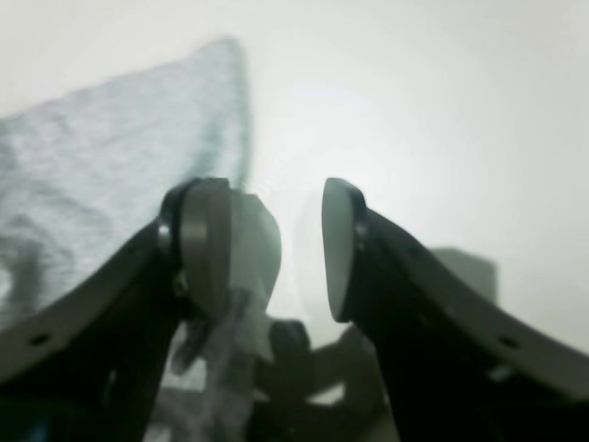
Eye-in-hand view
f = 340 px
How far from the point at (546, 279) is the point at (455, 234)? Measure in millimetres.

around 30 millimetres

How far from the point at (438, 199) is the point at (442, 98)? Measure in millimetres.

around 34 millimetres

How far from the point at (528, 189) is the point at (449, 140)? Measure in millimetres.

around 29 millimetres

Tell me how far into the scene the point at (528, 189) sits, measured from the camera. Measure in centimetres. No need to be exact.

around 11 centimetres

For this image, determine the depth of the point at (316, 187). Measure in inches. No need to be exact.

around 5 inches

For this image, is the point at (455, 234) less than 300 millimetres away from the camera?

yes

